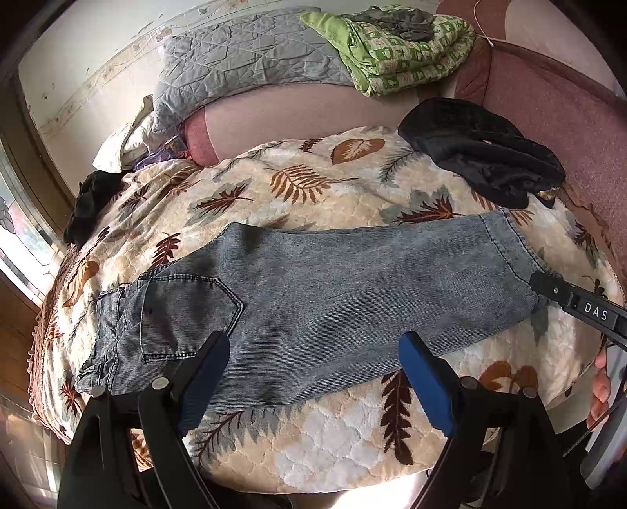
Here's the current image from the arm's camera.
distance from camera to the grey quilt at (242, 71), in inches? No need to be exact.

18 inches

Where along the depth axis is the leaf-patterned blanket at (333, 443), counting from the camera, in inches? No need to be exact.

7 inches

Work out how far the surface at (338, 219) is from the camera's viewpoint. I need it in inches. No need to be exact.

14 inches

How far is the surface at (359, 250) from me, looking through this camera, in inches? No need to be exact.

12 inches

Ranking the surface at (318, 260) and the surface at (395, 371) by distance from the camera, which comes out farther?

the surface at (318, 260)

